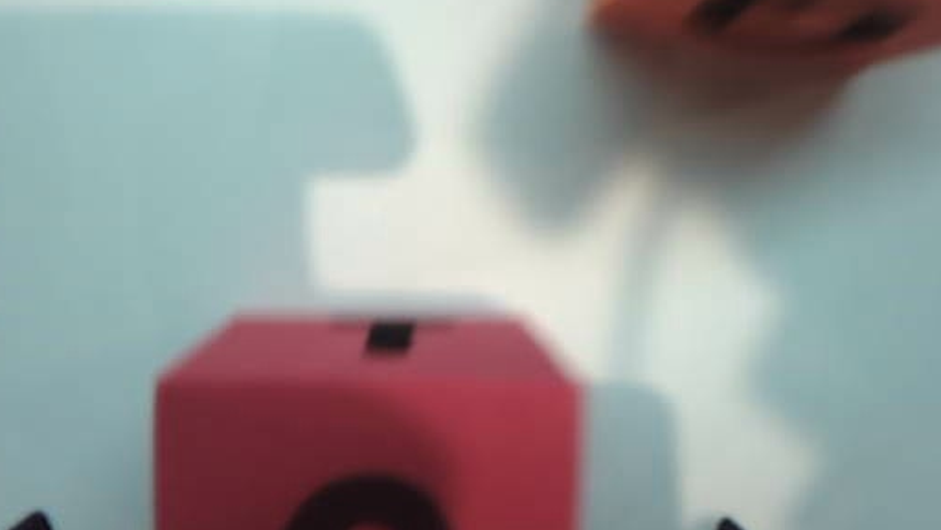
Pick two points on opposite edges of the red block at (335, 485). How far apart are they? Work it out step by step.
Physical size ≈ 4.8 cm
Endpoints: (157, 485), (574, 485)
Size in pixels = 574 - 157 = 417 px
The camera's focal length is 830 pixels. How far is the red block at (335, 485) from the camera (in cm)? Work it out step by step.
Depth = focal length * physical size / size in pixels = 830 * 4.8 / 417 = 9.6 cm
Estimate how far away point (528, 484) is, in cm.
9.9
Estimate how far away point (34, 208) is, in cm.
14.1
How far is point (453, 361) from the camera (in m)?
0.11
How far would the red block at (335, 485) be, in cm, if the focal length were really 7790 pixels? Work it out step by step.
Depth = focal length * physical size / size in pixels = 7790 * 4.8 / 417 = 89.7 cm
